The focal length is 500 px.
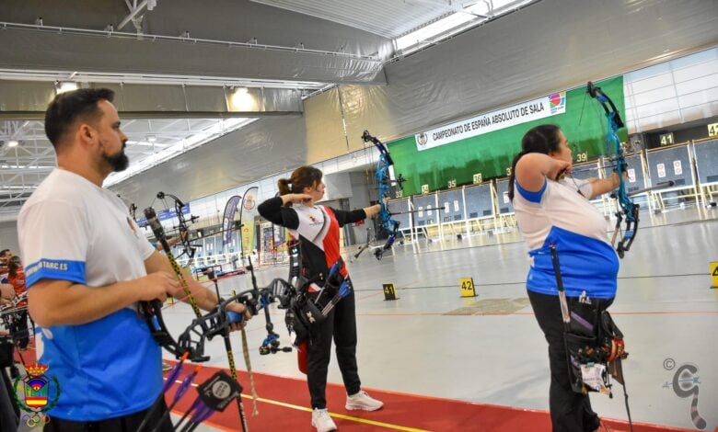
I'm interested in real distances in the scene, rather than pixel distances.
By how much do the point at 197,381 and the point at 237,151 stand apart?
14.8 metres

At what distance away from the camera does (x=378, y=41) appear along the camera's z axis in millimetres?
12453

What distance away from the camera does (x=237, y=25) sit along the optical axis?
9.64 m

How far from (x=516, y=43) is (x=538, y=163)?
10542mm

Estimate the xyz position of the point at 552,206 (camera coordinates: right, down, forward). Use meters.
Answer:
(0.64, -0.03, 1.65)

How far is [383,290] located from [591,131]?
6897mm

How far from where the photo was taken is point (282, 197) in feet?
8.43

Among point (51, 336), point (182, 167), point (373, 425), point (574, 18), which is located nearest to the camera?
point (51, 336)

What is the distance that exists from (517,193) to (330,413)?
1658mm

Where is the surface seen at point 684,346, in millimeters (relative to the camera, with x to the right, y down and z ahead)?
(1737, 695, 2672)

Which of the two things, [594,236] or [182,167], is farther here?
[182,167]

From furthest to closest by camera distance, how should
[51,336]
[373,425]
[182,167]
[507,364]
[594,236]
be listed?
[182,167]
[507,364]
[373,425]
[594,236]
[51,336]

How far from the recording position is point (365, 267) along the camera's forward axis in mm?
10289

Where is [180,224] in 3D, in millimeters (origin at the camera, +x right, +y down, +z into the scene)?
(-2651, 130, 7449)

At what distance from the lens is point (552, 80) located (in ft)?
34.9

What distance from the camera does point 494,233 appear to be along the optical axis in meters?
12.9

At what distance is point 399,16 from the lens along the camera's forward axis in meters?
11.7

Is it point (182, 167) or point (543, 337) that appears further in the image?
point (182, 167)

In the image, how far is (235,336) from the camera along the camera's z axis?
5605mm

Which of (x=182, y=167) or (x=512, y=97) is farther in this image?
(x=182, y=167)

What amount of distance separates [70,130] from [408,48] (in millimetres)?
12489

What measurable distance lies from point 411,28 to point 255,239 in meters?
8.39

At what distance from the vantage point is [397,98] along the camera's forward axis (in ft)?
43.2
